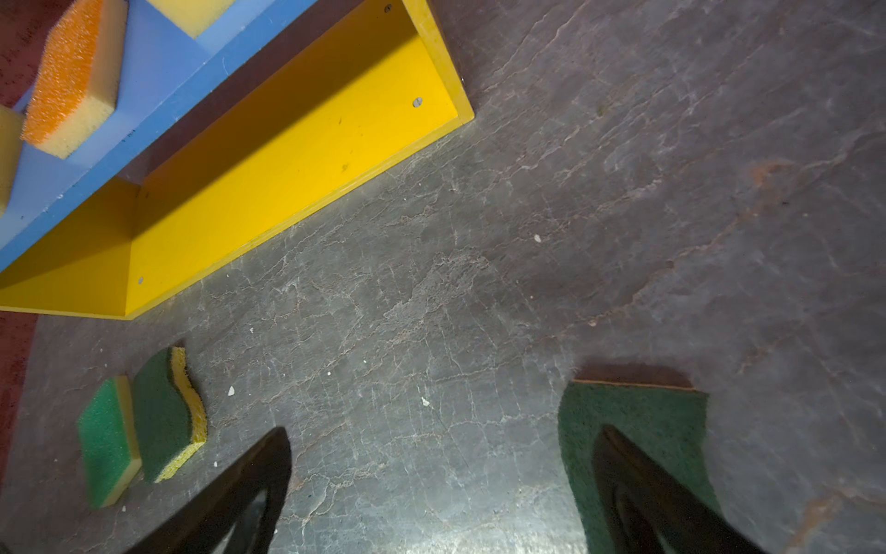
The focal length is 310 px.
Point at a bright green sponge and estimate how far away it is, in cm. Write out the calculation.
Pixel: (106, 430)
Edges: (100, 386), (117, 498)
Size in the image = sqrt((117 - 100)^2 + (498 - 386)^2) = 113 px
Physical size: about 12.4 cm
Distance = focal length * physical size / size in the image = 310 * 12.4 / 113 = 34.0 cm
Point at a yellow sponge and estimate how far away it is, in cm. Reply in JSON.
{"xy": [192, 24], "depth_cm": 17.8}
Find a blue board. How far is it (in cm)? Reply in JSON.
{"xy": [173, 70], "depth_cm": 19.0}
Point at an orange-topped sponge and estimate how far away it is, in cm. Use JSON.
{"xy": [72, 105], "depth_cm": 20.7}
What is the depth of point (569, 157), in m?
0.228
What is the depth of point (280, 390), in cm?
29.0
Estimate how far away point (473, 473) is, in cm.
20.8
